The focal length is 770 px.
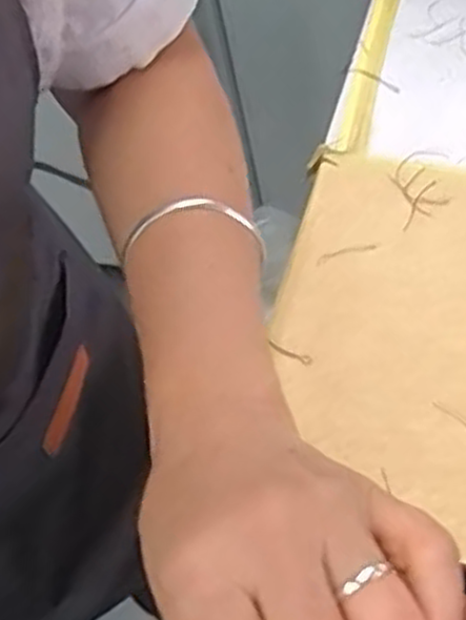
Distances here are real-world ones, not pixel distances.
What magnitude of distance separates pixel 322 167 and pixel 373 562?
436 millimetres

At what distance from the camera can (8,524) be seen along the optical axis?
1.583 feet

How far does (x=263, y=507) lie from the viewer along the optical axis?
0.21m

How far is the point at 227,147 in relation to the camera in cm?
37.1

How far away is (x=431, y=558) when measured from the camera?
20.4 cm

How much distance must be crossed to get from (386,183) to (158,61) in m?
0.26

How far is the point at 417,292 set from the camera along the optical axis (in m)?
0.52

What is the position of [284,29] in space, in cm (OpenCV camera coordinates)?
(7.4, -37.9, 105.3)

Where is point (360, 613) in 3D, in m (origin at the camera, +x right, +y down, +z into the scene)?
(0.034, 0.079, 0.197)

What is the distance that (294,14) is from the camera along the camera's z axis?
103.3 cm

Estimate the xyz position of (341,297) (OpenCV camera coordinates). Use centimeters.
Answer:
(7.7, -0.8, 53.1)

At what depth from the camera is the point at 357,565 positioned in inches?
8.09

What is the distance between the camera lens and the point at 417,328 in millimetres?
507

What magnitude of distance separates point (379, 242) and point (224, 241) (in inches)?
9.64

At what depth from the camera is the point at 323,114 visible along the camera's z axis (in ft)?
3.53
